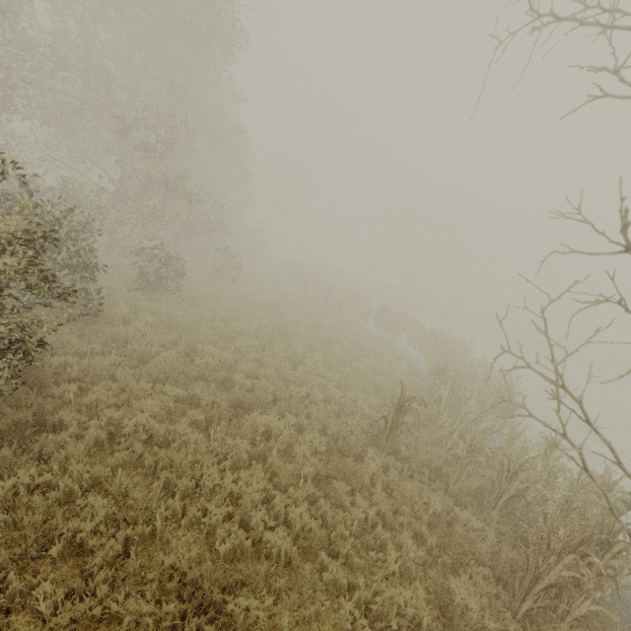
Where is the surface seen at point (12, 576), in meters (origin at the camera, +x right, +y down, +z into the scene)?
(-3.36, 2.89, 3.50)

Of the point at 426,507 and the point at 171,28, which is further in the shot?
the point at 171,28

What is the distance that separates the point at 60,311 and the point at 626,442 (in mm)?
24804

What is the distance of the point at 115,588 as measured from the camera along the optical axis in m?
3.68

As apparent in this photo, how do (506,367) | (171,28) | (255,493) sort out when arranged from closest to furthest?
(255,493) < (171,28) < (506,367)

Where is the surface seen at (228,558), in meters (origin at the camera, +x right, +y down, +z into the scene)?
(-1.27, 3.54, 4.59)

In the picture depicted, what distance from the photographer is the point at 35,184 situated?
27.4 ft

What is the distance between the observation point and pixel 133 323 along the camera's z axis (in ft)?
34.1

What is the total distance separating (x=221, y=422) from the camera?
707cm

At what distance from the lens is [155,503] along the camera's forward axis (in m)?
4.45

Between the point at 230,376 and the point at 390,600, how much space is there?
6.44 meters

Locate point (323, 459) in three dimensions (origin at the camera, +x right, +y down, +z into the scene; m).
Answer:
(0.19, 3.26, 7.13)

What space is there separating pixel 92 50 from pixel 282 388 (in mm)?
19159

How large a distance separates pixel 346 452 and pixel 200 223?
18247 millimetres

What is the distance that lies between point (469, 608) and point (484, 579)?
4.92 ft

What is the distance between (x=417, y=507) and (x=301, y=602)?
2916mm

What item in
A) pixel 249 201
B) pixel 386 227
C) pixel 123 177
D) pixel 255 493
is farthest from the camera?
pixel 386 227

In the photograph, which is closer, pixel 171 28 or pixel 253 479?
pixel 253 479

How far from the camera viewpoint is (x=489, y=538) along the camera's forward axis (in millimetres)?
5992

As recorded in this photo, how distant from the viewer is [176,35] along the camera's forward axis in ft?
51.2

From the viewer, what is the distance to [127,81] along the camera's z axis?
1773cm

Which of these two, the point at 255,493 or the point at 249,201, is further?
the point at 249,201
